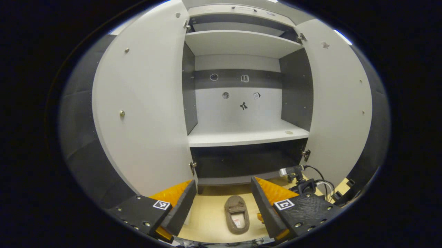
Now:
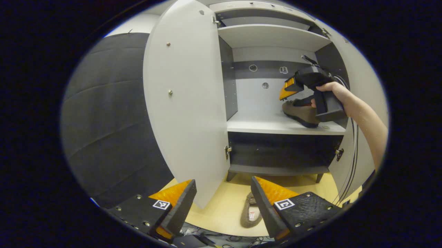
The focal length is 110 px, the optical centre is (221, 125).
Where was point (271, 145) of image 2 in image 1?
[235, 154]
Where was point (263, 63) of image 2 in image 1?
[225, 72]
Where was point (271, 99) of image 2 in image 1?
[231, 109]
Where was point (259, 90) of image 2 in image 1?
[219, 100]
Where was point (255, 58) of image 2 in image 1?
[216, 67]
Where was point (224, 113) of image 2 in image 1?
[184, 127]
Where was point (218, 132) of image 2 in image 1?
[180, 149]
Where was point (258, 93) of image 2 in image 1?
[218, 103]
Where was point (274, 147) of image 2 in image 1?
[238, 156]
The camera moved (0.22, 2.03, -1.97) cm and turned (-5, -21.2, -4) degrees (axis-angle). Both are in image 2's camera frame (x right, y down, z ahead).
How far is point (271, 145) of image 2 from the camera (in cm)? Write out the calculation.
In image 1: (235, 154)
Lens distortion: too large to triangulate
Depth by eye ≈ 54.9 cm
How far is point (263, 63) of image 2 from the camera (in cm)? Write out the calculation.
In image 1: (225, 72)
Lens distortion: too large to triangulate
Depth by eye ≈ 45.7 cm
